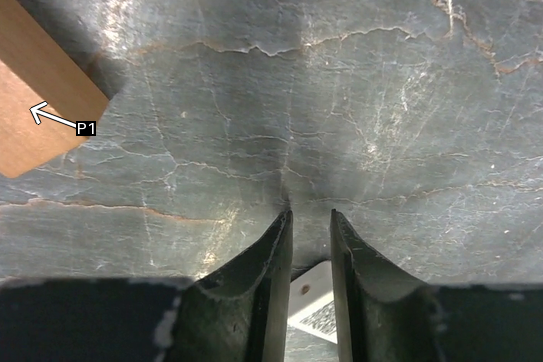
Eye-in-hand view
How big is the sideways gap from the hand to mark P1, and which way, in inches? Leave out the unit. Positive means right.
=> -2.5
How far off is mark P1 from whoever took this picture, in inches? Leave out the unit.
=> 3.0
